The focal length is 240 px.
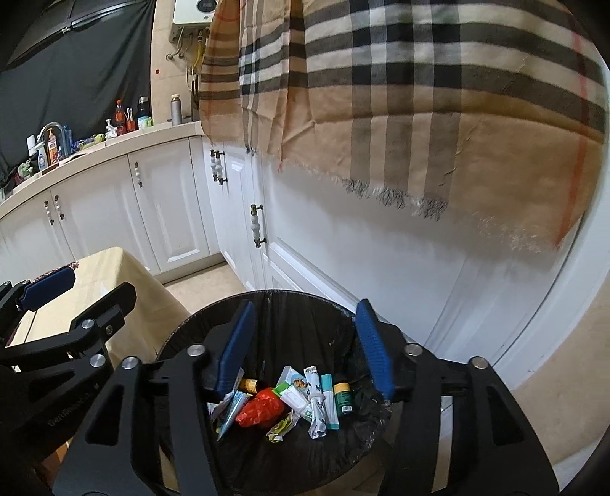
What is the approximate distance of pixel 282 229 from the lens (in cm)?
50.9

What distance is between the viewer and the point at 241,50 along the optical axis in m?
0.311

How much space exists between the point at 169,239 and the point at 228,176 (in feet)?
1.858

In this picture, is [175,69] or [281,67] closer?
[281,67]

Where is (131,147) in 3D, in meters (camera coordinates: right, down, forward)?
(-0.726, -0.411, 0.713)

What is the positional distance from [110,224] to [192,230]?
0.433 m

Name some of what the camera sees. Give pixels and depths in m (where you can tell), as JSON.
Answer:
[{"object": "string", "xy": [316, 401]}, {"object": "cream floral cloth", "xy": [110, 267], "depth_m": 0.249}, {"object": "black lined trash bin", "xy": [179, 332], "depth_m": 0.267}, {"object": "red wrapper", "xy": [261, 410], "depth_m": 0.224}]

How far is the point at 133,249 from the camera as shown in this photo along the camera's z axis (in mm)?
919

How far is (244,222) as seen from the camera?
28.22 inches

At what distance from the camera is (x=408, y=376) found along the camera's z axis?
2.46 inches

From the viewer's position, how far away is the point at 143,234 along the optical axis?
3.050ft

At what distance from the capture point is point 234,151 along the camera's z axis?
611mm

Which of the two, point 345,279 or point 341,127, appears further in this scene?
point 345,279

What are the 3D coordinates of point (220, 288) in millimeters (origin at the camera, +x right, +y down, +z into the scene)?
(-431, 213, 1116)

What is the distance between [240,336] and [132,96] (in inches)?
67.75

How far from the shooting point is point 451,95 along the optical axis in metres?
0.121

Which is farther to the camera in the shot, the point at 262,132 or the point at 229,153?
the point at 229,153

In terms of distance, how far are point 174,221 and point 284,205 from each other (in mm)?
800
